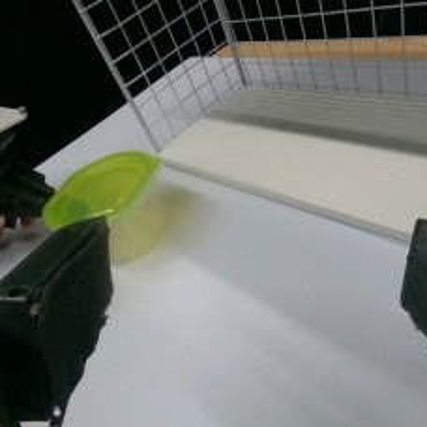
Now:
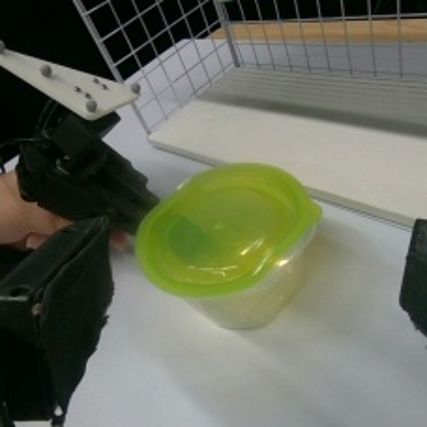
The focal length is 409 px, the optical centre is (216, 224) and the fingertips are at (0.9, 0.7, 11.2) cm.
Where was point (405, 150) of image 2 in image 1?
[410, 169]
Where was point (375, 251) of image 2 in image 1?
[376, 266]
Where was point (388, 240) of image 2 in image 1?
[389, 256]
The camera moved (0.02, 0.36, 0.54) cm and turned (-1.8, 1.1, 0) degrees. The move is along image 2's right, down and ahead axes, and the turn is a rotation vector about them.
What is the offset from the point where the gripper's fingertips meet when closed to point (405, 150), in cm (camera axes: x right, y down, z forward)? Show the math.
Match in image 1: (410, 169)
Lens distortion: small
With the camera's turn undone = (410, 169) rotated by (1.8, -1.1, 0) degrees = (401, 156)
Parallax in y = 156 - 150 = 6 px, too small to triangulate
Depth ≈ 29.7 cm
Right of the camera = (x - centre x) × depth / focal length = (405 - 216) × 29.7 / 409 = 13.7 cm
Down from the camera = (y - centre y) × depth / focal length = (150 - 224) × 29.7 / 409 = -5.4 cm
From the fingertips = (right, down, depth) - fingertips = (13.7, -5.4, 29.7) - (0.9, 0.7, 11.2) = (12.8, -6.1, 18.5) cm
If I closed now, would that point be between the fingertips? no
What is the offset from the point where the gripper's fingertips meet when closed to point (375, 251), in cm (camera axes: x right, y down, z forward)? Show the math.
Match in image 1: (376, 266)
Lens distortion: small
With the camera's turn undone = (376, 266) rotated by (1.8, -1.1, 0) degrees = (367, 253)
Parallax in x = 367 - 375 = -8 px, too small to triangulate
Depth ≈ 26.0 cm
Right of the camera = (x - centre x) × depth / focal length = (375 - 216) × 26.0 / 409 = 10.1 cm
Down from the camera = (y - centre y) × depth / focal length = (251 - 224) × 26.0 / 409 = 1.7 cm
From the fingertips = (right, down, depth) - fingertips = (10.1, 1.7, 26.0) - (0.9, 0.7, 11.2) = (9.2, 1.0, 14.8) cm
If I closed now, would that point be between the fingertips? no
